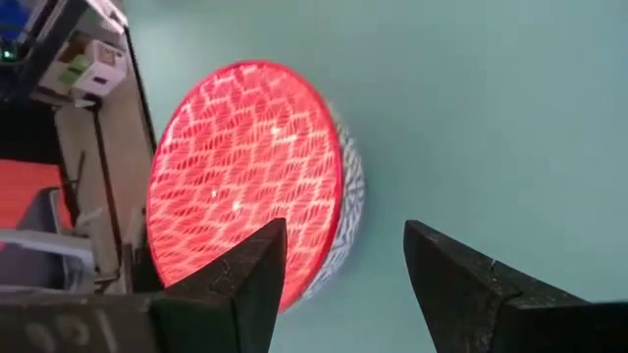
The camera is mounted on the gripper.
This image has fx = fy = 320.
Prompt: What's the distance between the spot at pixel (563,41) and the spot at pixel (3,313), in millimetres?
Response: 178 millimetres

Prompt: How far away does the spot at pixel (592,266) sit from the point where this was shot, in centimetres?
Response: 11.3 centimetres

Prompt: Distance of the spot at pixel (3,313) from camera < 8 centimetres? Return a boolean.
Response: true

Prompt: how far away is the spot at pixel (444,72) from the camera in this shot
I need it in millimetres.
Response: 152 millimetres

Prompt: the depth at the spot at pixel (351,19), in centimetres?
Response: 18.9 centimetres

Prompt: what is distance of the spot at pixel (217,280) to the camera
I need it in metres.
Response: 0.065 metres

